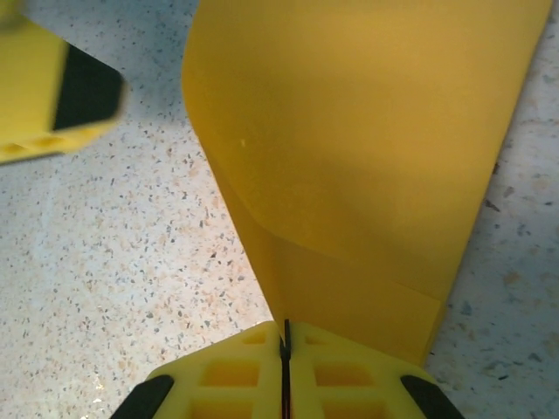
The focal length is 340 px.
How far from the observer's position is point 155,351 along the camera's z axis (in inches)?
6.16

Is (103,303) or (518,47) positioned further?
(103,303)

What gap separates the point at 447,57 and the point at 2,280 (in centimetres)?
31.4

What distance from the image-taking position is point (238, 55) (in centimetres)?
14.2

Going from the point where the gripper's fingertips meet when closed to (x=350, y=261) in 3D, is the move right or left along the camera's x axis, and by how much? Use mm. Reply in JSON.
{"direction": "right", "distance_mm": 21}

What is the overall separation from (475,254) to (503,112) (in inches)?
1.53

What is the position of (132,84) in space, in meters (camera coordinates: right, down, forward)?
(-0.082, -0.071, 0.187)

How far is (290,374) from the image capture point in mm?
64

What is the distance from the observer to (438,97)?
98 millimetres

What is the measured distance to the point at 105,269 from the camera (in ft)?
0.60

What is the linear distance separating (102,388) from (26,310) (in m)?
0.10

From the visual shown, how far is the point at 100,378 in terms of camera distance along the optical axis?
0.579 ft

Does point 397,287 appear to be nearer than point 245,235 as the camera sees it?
Yes

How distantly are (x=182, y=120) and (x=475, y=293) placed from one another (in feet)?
0.45

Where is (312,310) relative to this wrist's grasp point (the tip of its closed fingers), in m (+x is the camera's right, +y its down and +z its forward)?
(0.009, -0.002, 0.021)

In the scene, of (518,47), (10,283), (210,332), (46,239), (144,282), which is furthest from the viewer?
(10,283)

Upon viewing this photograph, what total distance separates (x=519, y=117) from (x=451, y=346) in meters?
0.07

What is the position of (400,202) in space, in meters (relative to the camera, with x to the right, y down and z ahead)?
(0.036, -0.003, 0.102)

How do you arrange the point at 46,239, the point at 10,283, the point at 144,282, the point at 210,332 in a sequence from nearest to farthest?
the point at 210,332 < the point at 144,282 < the point at 46,239 < the point at 10,283

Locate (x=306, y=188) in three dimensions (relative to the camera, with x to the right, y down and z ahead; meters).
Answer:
(0.009, -0.008, 0.120)

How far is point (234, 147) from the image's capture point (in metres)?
0.14

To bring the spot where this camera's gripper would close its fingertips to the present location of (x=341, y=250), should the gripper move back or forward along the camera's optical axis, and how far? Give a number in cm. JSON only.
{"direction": "forward", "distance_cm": 1.8}

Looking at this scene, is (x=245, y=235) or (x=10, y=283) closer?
(x=245, y=235)

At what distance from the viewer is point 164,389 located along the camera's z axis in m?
0.06

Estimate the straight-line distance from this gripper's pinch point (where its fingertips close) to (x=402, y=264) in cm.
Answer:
4.0

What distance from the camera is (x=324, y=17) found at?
120 millimetres

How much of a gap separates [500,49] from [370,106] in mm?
37
